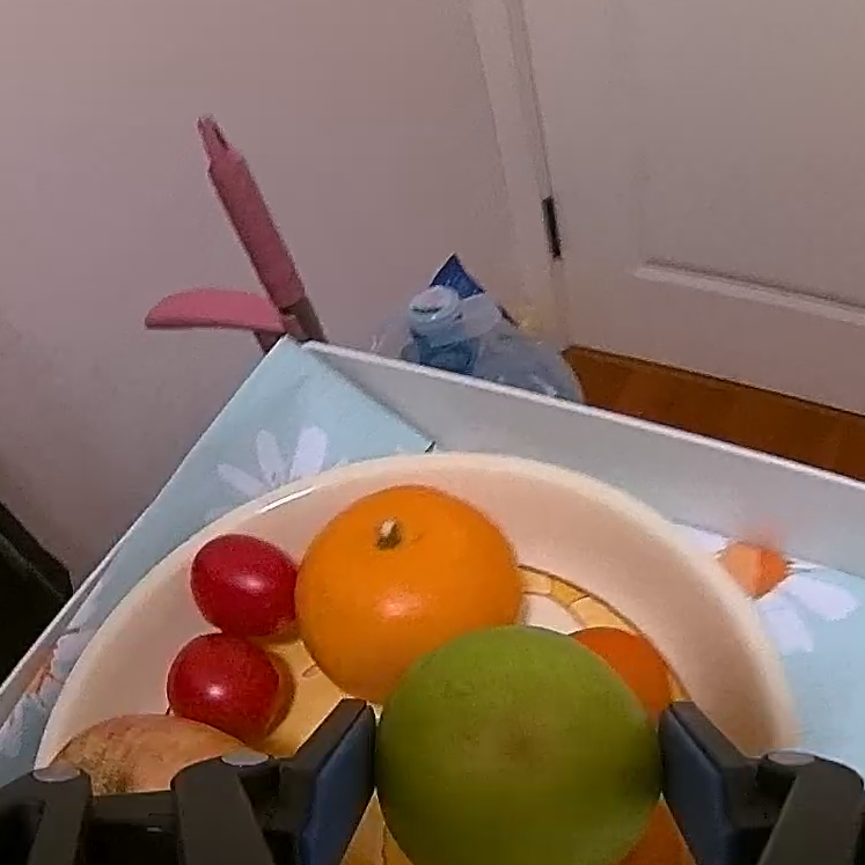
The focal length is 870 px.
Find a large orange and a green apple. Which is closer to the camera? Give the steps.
Large orange: at (412, 567), depth ≈ 21.3 cm
Green apple: at (514, 750), depth ≈ 12.0 cm
Compare the depths: 12.0 < 21.3
Closer: green apple
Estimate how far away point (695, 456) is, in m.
0.245
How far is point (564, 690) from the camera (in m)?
0.125
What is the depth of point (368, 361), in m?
0.289
